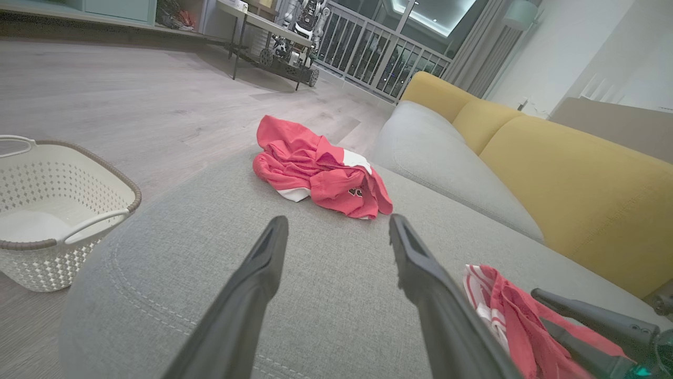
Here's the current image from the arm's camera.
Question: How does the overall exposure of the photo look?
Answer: Bright and slightly washed out

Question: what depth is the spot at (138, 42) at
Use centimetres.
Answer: 184.0

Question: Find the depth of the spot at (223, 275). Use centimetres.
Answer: 21.9

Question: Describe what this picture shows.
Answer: A robot's gripper points over a grey and yellow sofa with red garments on it, while a white basket stands on the floor to the left and a second gripper is at the right.

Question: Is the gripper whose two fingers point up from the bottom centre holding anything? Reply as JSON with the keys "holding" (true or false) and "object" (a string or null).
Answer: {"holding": false, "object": null}

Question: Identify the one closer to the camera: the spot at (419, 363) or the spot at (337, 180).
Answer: spot at (419, 363)

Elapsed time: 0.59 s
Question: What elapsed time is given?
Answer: The elapsed time given is 0.59 s.

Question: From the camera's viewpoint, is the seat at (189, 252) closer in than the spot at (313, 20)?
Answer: Yes.

